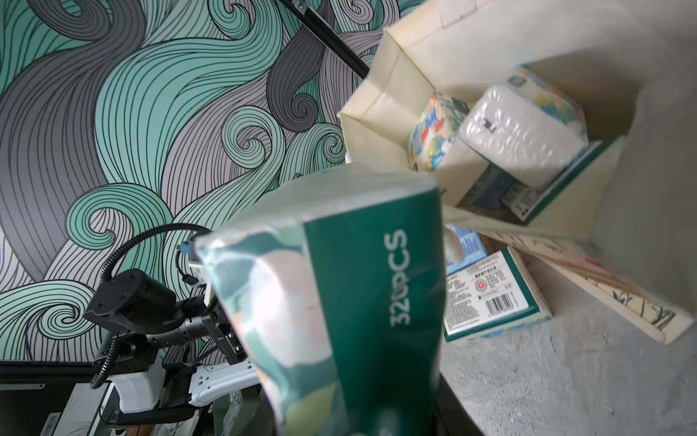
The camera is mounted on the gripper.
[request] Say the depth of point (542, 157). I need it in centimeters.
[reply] Looks like 20.9 centimeters.
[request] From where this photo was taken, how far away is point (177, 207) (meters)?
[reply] Roughly 0.642 meters.
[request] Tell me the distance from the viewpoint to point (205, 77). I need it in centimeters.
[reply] Approximately 62.8 centimeters.
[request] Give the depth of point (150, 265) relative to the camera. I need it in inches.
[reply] 24.4 inches.
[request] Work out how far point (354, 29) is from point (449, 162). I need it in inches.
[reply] Straight line: 25.1 inches.
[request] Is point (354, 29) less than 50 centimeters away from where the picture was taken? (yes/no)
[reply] No.
